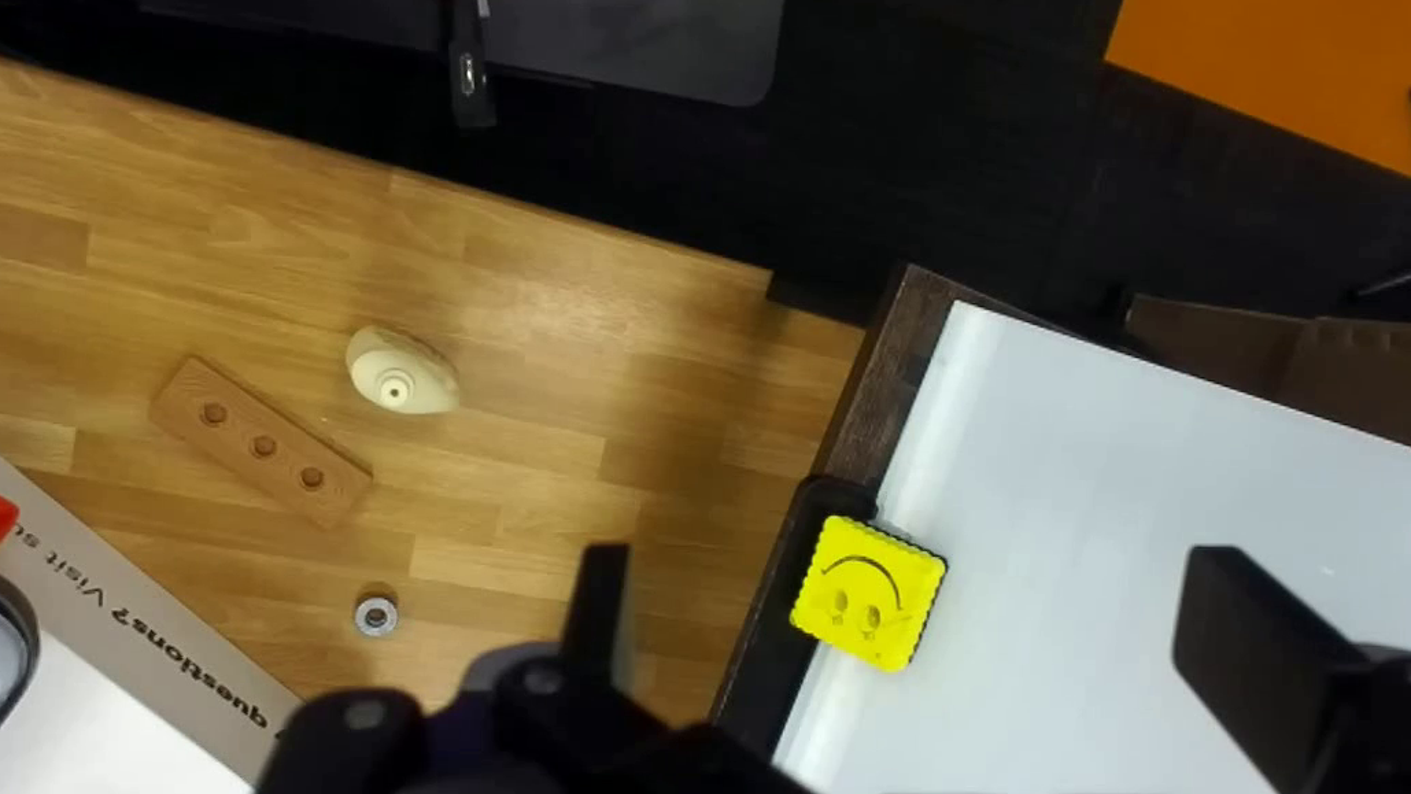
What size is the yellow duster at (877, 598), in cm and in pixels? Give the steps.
Real size ~ 5.3 cm
Endpoints: (808, 567), (925, 620)
Apparent size = sqrt((925 - 808)**2 + (620 - 567)**2) = 128 px
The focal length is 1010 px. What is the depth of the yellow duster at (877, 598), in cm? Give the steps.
Distance from the camera = focal length * real size / apparent size = 1010 * 5.3 / 128 = 41.8 cm
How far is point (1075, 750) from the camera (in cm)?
38.6
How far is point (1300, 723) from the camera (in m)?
0.129
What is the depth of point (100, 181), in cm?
51.0
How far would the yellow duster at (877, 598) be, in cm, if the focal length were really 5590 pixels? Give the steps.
Distance from the camera = focal length * real size / apparent size = 5590 * 5.3 / 128 = 231.5 cm
